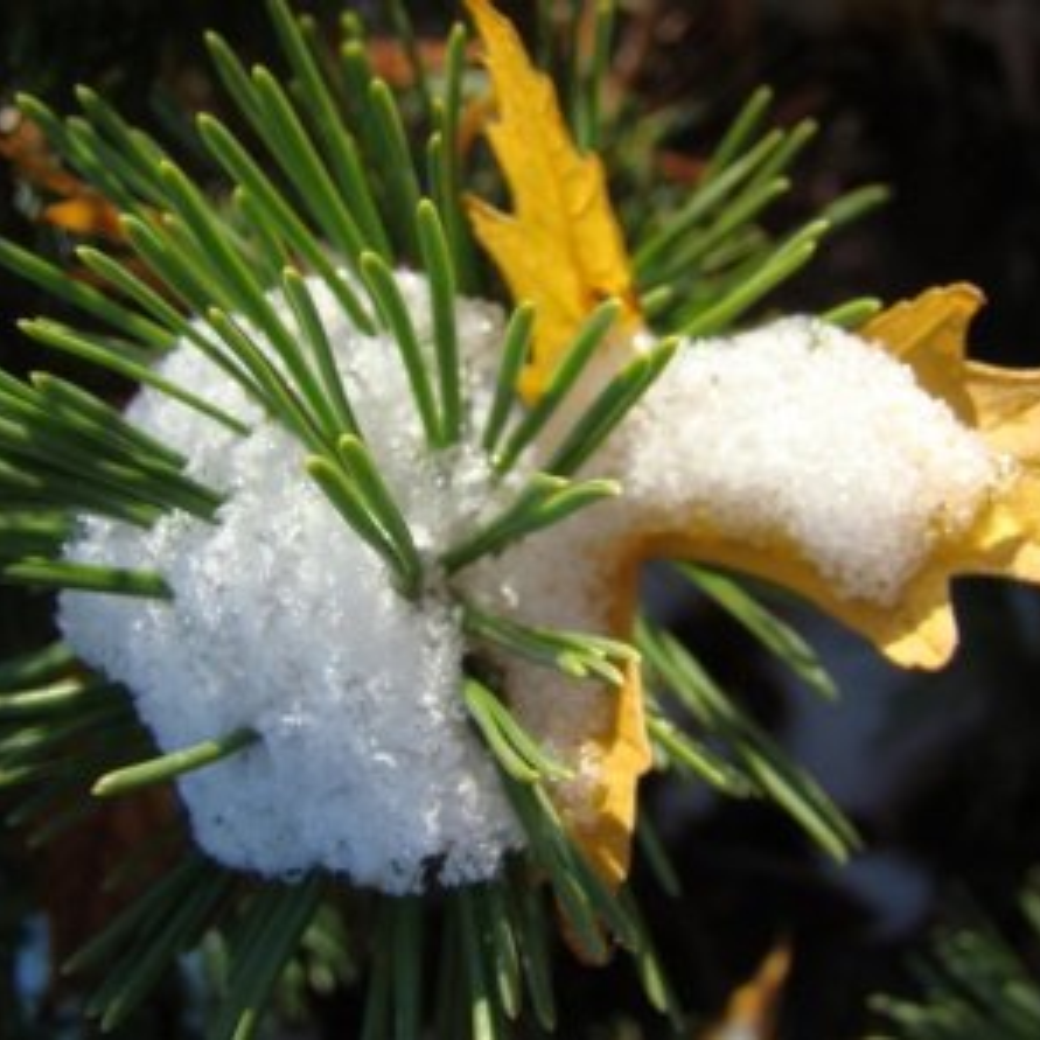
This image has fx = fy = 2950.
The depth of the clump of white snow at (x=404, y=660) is 218mm.
